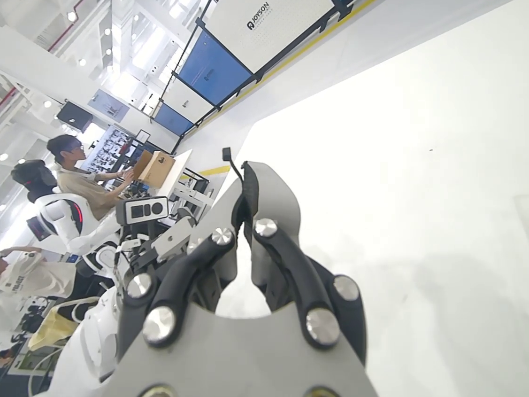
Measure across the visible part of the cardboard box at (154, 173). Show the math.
True span ≈ 27.6 cm
Endpoints: (148, 184), (166, 154)
Apparent span = √((166 - 148)² + (184 - 154)²) = 35 px
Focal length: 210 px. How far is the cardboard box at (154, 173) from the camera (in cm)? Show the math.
Depth = focal length × true span / apparent span = 210 × 27.6 / 35 = 165.6 cm
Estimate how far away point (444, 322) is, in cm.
18.5
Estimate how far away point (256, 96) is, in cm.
269.0
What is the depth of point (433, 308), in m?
0.194
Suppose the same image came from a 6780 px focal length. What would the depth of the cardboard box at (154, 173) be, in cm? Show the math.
Depth = focal length × true span / apparent span = 6780 × 27.6 / 35 = 5346.5 cm
